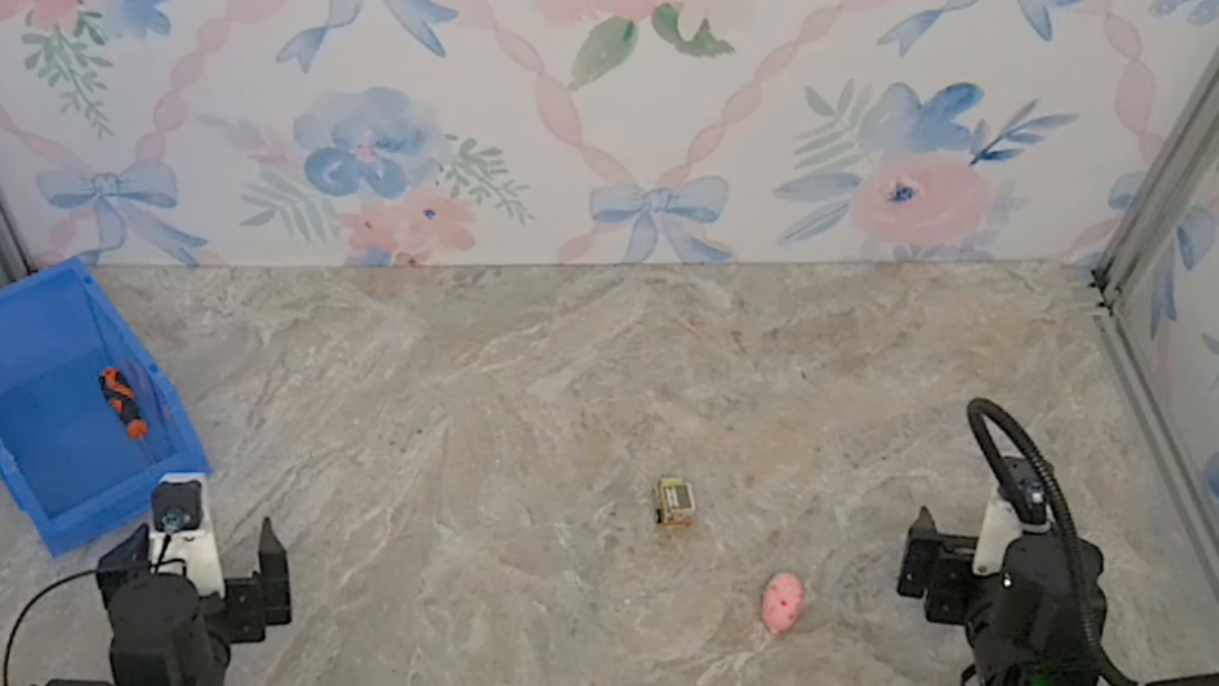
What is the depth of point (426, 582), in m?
0.998
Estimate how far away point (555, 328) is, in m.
1.183
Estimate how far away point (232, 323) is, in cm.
118.4
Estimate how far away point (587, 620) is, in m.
0.977
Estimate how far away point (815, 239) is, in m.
1.231
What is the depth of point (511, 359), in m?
1.157
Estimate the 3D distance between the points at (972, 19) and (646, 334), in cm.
41.5
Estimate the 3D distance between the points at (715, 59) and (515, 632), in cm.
55.3
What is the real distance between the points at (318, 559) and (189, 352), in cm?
28.3
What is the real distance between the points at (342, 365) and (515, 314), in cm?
18.9
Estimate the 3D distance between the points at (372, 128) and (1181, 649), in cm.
85.6
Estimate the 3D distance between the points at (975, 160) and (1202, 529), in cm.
41.0
